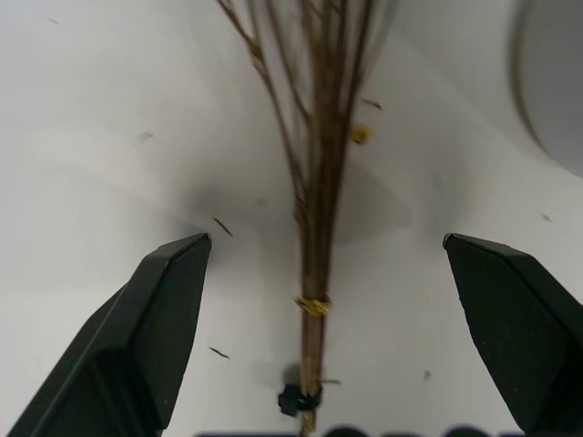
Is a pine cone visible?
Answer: no
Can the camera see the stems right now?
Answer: yes
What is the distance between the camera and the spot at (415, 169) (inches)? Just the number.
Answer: 4.2
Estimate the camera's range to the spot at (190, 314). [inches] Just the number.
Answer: 3.4
